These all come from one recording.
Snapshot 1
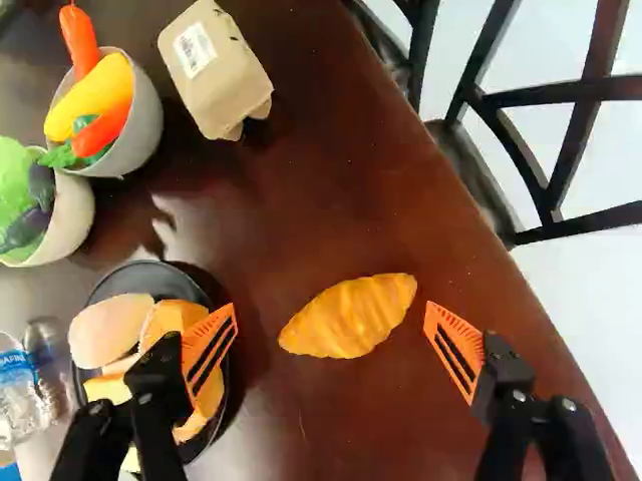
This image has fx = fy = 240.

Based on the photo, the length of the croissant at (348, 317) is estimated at 12 cm.
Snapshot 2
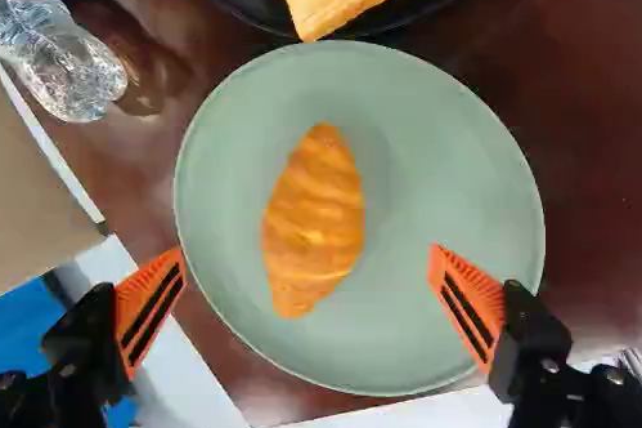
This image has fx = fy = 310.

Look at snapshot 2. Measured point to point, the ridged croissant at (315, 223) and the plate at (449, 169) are 9 cm apart.
